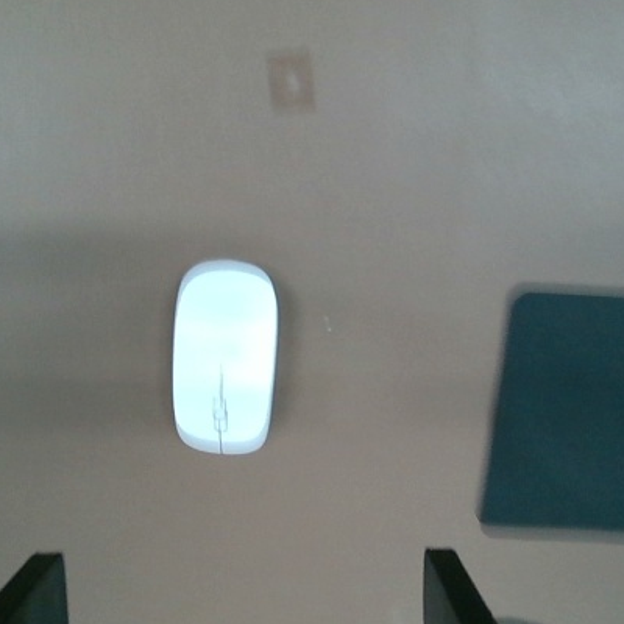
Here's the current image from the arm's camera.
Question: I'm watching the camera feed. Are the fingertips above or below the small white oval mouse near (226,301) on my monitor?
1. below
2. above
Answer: 1.

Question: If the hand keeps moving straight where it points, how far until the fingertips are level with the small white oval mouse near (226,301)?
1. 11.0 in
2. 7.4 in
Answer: 2.

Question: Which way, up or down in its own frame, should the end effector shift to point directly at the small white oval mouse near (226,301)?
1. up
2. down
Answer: 1.

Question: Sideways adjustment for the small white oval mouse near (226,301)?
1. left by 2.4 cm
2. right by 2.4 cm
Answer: 1.

